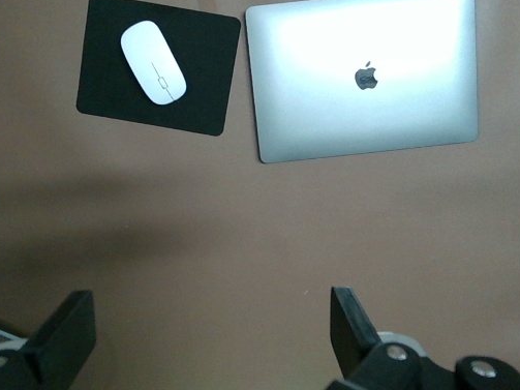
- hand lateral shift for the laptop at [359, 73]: 17 cm to the right
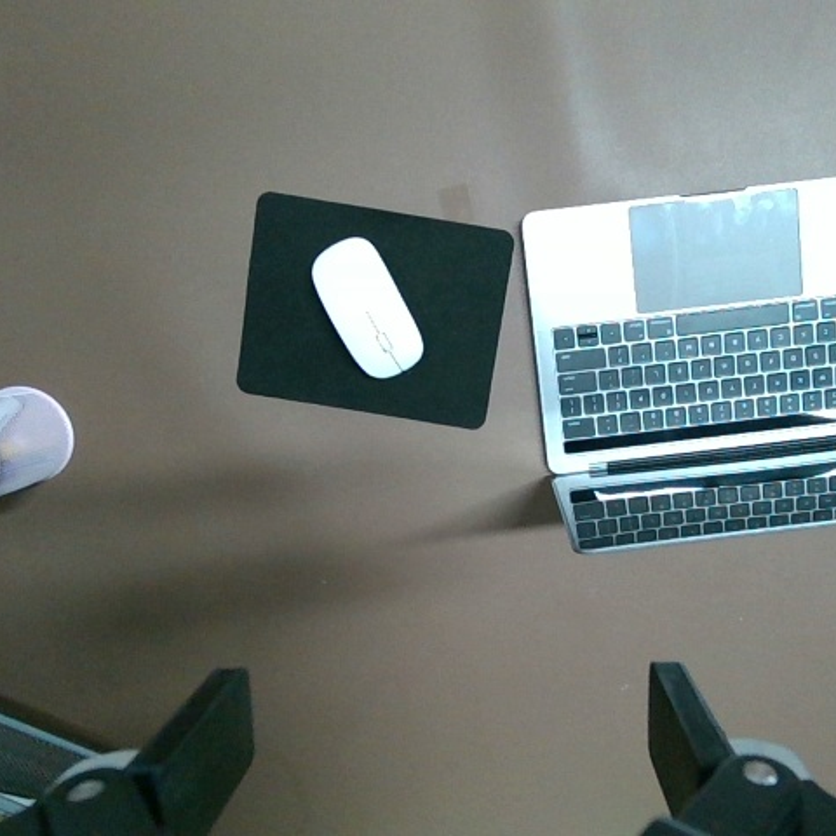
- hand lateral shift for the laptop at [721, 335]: 19 cm to the right
